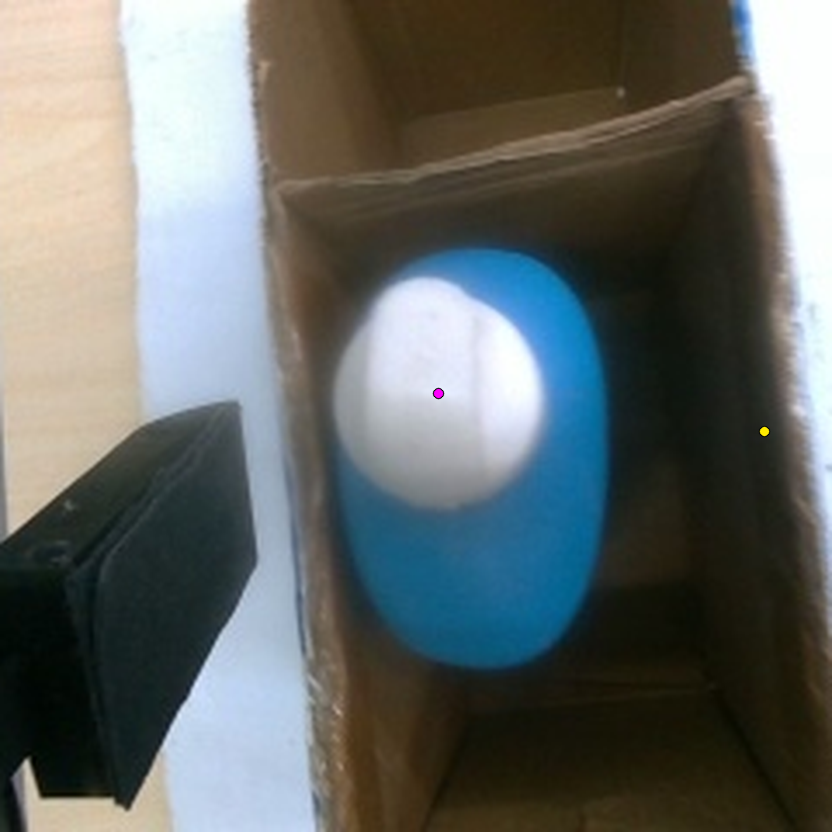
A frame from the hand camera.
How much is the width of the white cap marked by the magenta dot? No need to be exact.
approximately 3 centimeters
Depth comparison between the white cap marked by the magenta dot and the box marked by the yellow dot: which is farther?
the box
